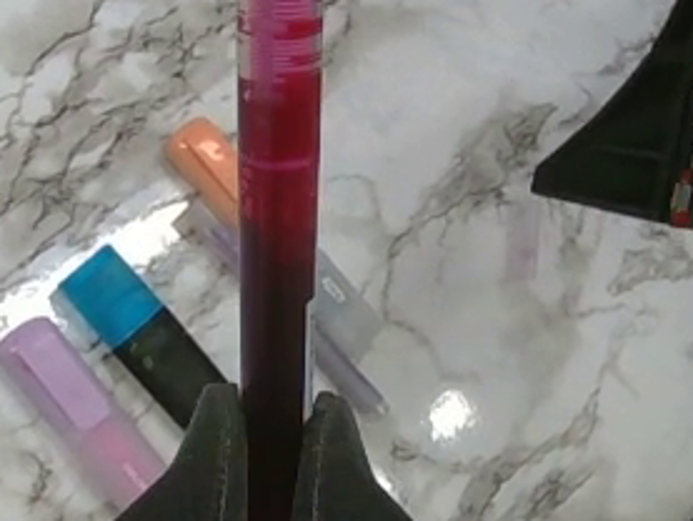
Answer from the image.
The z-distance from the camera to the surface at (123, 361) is 36.8 cm.
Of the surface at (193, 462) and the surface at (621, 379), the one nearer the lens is the surface at (193, 462).
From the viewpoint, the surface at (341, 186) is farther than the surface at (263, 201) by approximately 32.7 cm.
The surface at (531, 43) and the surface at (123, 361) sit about 27.8 cm from each other.
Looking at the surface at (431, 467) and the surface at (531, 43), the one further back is the surface at (531, 43).
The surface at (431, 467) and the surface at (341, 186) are 13.0 cm apart.
